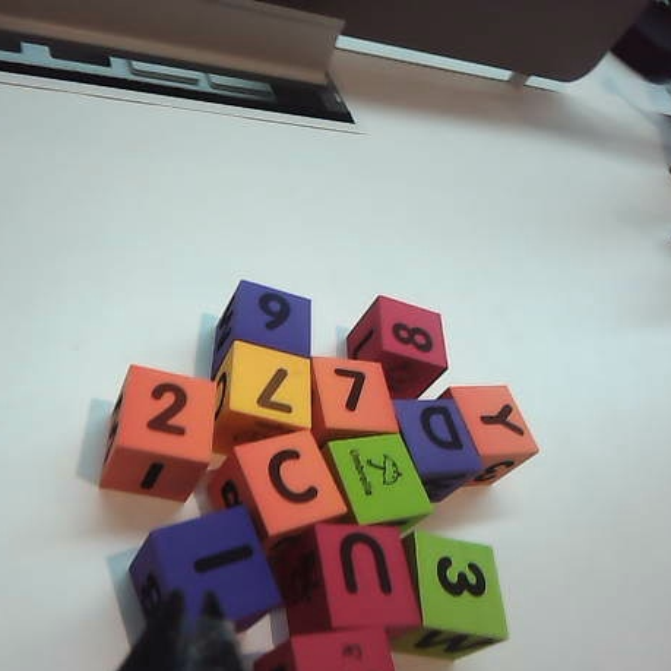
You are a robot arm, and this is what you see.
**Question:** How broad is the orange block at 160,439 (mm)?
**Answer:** 52

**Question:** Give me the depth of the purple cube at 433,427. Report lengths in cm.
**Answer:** 41.3

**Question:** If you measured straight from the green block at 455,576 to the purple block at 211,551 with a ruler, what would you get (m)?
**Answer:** 0.136

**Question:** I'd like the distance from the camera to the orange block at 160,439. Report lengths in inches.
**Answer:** 13.4

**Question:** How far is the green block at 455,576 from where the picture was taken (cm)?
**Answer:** 35.4

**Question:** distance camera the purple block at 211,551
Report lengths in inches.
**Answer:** 12.4

